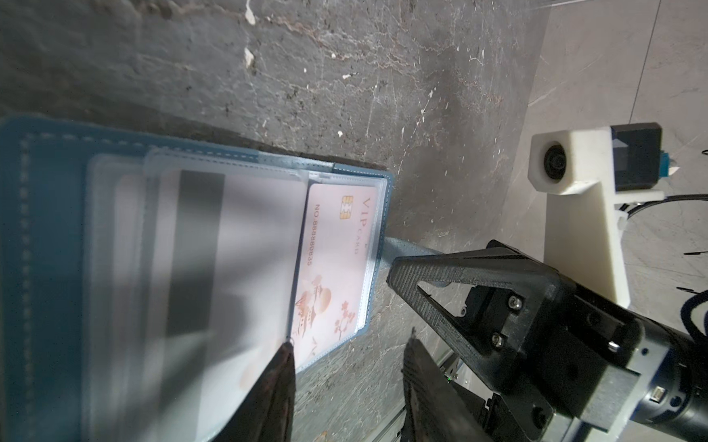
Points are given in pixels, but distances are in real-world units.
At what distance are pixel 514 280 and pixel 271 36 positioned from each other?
15.0 cm

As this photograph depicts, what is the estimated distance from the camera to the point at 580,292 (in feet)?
0.47

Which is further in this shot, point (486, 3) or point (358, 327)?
point (486, 3)

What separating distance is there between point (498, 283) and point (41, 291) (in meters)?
0.17

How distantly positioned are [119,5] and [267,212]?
0.214ft

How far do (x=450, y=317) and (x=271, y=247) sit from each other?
11.2 cm

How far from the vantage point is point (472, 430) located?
0.201ft

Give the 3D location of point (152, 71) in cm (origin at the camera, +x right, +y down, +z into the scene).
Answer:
(-5.6, -3.9, 7.2)

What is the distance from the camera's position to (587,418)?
0.12m

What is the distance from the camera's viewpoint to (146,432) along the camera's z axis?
85mm

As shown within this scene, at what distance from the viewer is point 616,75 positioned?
552mm

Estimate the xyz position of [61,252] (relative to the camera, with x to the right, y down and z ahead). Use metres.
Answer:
(-0.065, 0.006, 0.060)

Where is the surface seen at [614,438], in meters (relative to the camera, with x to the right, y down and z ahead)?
(0.110, 0.086, 0.120)

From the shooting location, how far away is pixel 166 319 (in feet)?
0.27

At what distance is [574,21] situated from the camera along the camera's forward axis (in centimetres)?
59.0

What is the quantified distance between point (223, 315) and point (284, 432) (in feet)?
0.13

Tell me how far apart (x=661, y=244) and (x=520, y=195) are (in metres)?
0.24

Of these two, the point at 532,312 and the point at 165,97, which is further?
the point at 532,312

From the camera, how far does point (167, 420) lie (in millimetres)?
90

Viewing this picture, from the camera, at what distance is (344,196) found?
13.7cm

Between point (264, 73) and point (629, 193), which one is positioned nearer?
point (264, 73)

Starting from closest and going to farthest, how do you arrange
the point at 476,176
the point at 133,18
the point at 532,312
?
1. the point at 133,18
2. the point at 532,312
3. the point at 476,176

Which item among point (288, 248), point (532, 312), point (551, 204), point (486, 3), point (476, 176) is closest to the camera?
point (288, 248)
